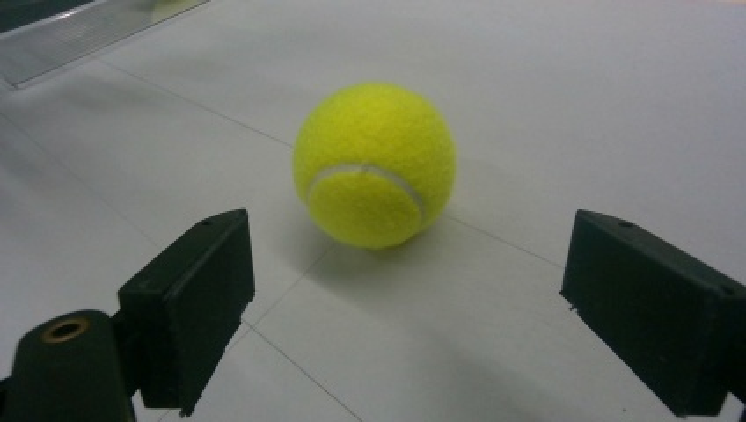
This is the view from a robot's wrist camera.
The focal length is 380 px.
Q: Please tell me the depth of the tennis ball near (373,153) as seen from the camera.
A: around 13.0 centimetres
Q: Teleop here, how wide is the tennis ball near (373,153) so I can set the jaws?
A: around 6.1 centimetres
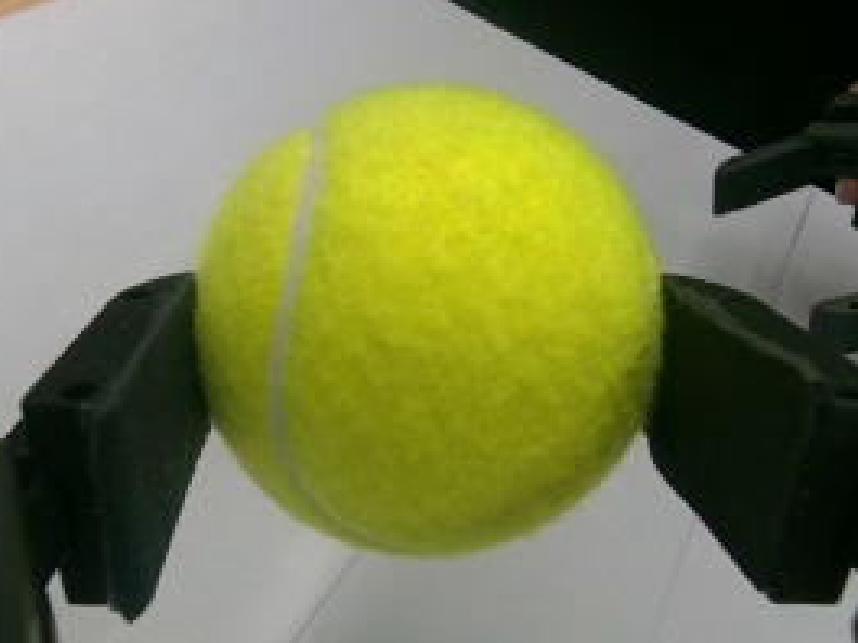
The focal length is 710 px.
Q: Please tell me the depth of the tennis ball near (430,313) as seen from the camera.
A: around 8.3 centimetres
